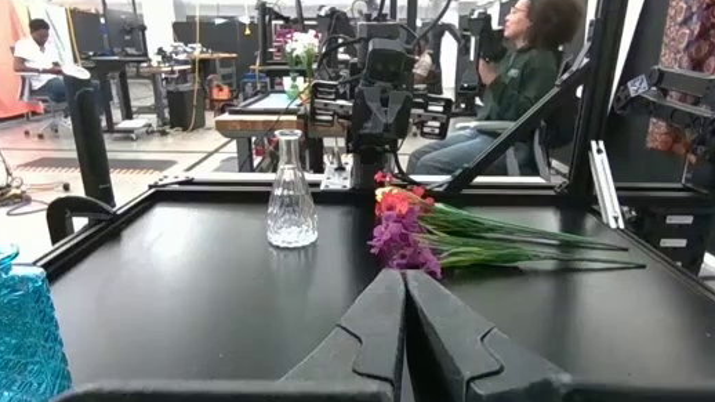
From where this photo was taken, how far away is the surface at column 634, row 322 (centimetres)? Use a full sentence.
In camera coordinates, the surface at column 634, row 322 has a depth of 42cm.
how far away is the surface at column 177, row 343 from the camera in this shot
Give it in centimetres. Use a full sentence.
The camera is separated from the surface at column 177, row 343 by 39cm.
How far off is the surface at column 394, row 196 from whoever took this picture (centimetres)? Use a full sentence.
The estimated depth of the surface at column 394, row 196 from the camera is 59cm.
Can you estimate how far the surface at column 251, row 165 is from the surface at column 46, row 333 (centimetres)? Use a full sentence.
As the crow flies, the surface at column 46, row 333 to the surface at column 251, row 165 is 168cm.
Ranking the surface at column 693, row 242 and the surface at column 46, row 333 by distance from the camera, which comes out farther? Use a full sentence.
Between the surface at column 693, row 242 and the surface at column 46, row 333, the object deeper in the scene is the surface at column 693, row 242.
